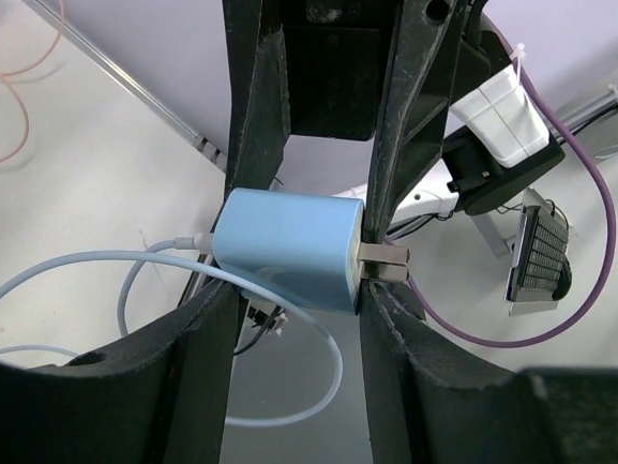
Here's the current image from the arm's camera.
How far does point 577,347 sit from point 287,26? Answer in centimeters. Roughly 114.4cm in a straight line.
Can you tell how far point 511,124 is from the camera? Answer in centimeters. 37.6cm, roughly.
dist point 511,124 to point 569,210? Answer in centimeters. It's about 63.7cm.
